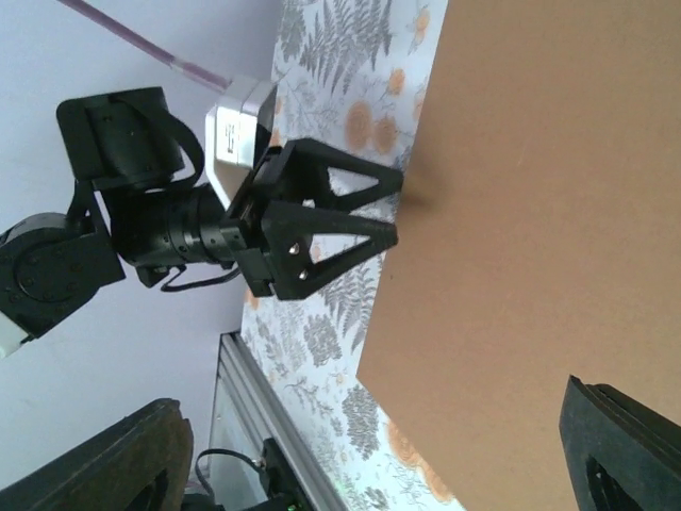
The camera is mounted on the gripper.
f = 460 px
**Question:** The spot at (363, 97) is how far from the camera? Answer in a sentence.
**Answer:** The spot at (363, 97) appears at a camera distance of 37.5 cm.

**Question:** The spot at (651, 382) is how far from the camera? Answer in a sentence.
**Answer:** The spot at (651, 382) appears at a camera distance of 18.9 cm.

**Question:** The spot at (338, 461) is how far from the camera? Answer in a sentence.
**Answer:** The spot at (338, 461) appears at a camera distance of 42.8 cm.

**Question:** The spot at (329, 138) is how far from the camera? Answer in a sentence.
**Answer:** The spot at (329, 138) appears at a camera distance of 42.5 cm.

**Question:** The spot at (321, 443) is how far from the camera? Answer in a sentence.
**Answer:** The spot at (321, 443) appears at a camera distance of 45.8 cm.

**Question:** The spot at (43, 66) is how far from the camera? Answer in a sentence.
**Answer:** The spot at (43, 66) appears at a camera distance of 47.5 cm.

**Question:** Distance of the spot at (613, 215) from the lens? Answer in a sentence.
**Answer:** From where the picture was taken, the spot at (613, 215) is about 20.2 cm away.

